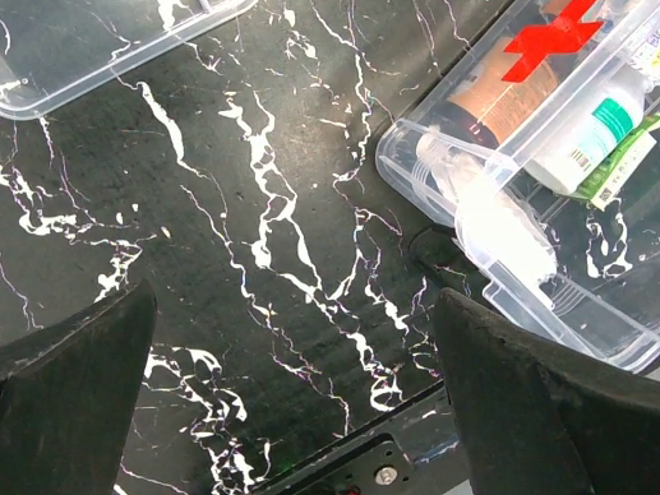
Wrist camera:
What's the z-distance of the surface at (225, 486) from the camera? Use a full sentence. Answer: The camera's distance to the surface at (225, 486) comes out to 16.1 inches.
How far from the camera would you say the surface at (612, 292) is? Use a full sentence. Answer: The scene depth at the surface at (612, 292) is 17.2 inches.
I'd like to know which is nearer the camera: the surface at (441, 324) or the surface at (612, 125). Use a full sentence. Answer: Looking at the surface at (441, 324) and the surface at (612, 125), the camera sits closer to the surface at (441, 324).
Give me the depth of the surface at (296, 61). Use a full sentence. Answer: The distance from the camera to the surface at (296, 61) is 11.3 inches.
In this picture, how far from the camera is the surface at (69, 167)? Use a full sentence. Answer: Judging by eye, the surface at (69, 167) is 10.8 inches from the camera.
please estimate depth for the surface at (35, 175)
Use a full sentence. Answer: From where the picture was taken, the surface at (35, 175) is about 10.7 inches away.
